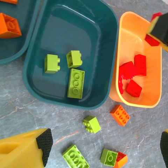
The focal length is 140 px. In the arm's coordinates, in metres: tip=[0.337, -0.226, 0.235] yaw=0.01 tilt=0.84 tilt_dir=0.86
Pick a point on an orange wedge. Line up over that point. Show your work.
Orange wedge: pixel (122, 161)
Where the gripper would land: (41, 115)
Offset right in the picture ≈ 0.181 m
Offset up in the picture ≈ -0.118 m
Picture right, in the arm's axes = (cos(yaw), sin(yaw)) = (cos(0.01), sin(0.01)) = (1.000, 0.010)
Picture up, in the arm's axes = (-sin(yaw), cos(yaw)) = (-0.010, 1.000)
Move = offset right * picture right + offset up * picture up = 0.181 * (1.000, 0.010) + (-0.118) * (-0.010, 1.000) = (0.182, -0.116) m
New position = tip + move = (0.337, -0.226) + (0.182, -0.116) = (0.519, -0.342) m
Distance to move = sqrt(0.182^2 + (-0.116)^2) = 0.216 m
Lined up before the move (within 0.02 m)? 0.216 >= 0.02, so no
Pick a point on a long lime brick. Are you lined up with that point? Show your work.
Long lime brick: pixel (76, 157)
Where the gripper would land: (41, 115)
Offset right in the picture ≈ 0.070 m
Offset up in the picture ≈ -0.091 m
Picture right, in the arm's axes = (cos(yaw), sin(yaw)) = (cos(0.01), sin(0.01)) = (1.000, 0.010)
Picture up, in the arm's axes = (-sin(yaw), cos(yaw)) = (-0.010, 1.000)
Move = offset right * picture right + offset up * picture up = 0.070 * (1.000, 0.010) + (-0.091) * (-0.010, 1.000) = (0.071, -0.090) m
New position = tip + move = (0.337, -0.226) + (0.071, -0.090) = (0.408, -0.316) m
Distance to move = sqrt(0.071^2 + (-0.090)^2) = 0.115 m
Lined up (within 0.02 m)? 0.115 >= 0.02, so no
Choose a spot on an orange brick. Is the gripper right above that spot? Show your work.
Orange brick: pixel (120, 114)
Where the gripper would land: (41, 115)
Offset right in the picture ≈ 0.187 m
Offset up in the picture ≈ -0.008 m
Picture right, in the arm's axes = (cos(yaw), sin(yaw)) = (cos(0.01), sin(0.01)) = (1.000, 0.010)
Picture up, in the arm's axes = (-sin(yaw), cos(yaw)) = (-0.010, 1.000)
Move = offset right * picture right + offset up * picture up = 0.187 * (1.000, 0.010) + (-0.008) * (-0.010, 1.000) = (0.187, -0.006) m
New position = tip + move = (0.337, -0.226) + (0.187, -0.006) = (0.524, -0.232) m
Distance to move = sqrt(0.187^2 + (-0.006)^2) = 0.187 m
Lined up (within 0.02 m)? 0.187 >= 0.02, so no
